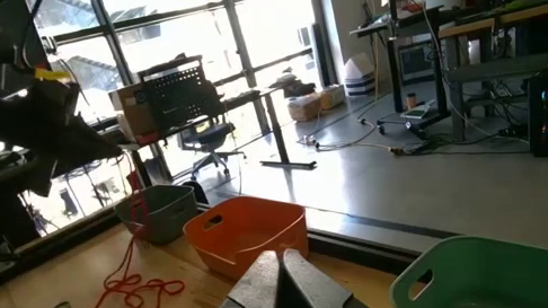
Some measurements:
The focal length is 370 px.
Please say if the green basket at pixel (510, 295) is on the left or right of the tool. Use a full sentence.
To reach the green basket at pixel (510, 295), the hand has to go right.
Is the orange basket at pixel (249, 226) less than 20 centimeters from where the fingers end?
No
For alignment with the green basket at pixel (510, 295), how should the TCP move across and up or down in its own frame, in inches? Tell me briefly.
The gripper should go 7.3 inches right and 4.1 inches down.
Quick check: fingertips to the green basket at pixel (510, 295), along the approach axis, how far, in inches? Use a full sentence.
Along the tool axis, the green basket at pixel (510, 295) sits beyond the tool tip by 5.3 inches.
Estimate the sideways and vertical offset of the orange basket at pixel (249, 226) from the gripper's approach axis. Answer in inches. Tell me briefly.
Go 0.4 inches left and 6.1 inches down.
